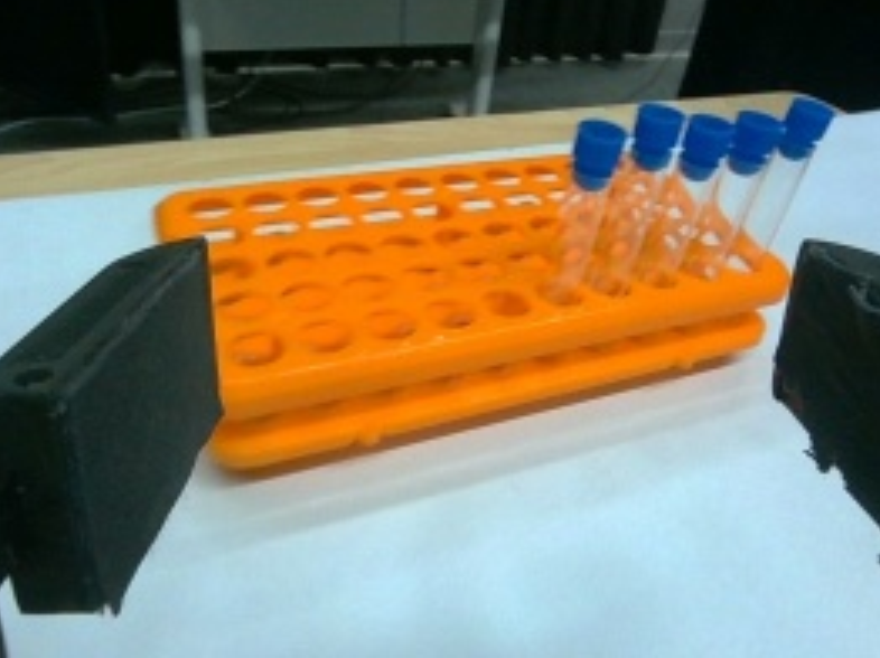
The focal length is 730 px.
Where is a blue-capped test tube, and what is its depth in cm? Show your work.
Position in the image: (636, 193)
Edges: (608, 192), (660, 206)
Size in the image = √((660 - 608)² + (206 - 192)²) = 54 px
Actual size ≈ 2.0 cm
Depth = focal length · actual size / size in the image = 730 · 2.0 / 54 = 27.0 cm
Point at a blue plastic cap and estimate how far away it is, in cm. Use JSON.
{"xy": [599, 142], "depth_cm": 24.5}
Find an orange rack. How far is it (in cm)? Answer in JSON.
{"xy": [391, 330], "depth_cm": 25.0}
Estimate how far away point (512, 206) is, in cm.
32.7
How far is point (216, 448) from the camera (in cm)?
23.5
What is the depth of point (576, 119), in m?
0.603
